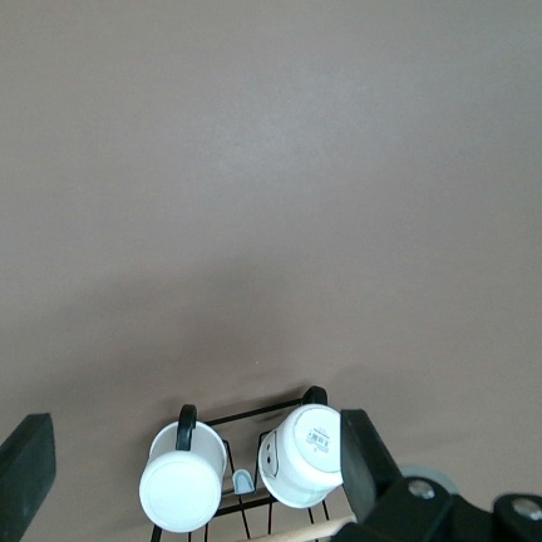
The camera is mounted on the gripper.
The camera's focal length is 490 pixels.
Should the arm shift up or down, in the image from its camera, to be aimed at the cup at <300, 453>?
Answer: Down.
What lateral offset do the fingertips have to make up to be aligned with the cup at <300, 453>?
Answer: Right 3.5 inches.
how far do I still have to push forward to be even with the cup at <300, 453>
Answer: ~13.0 inches.
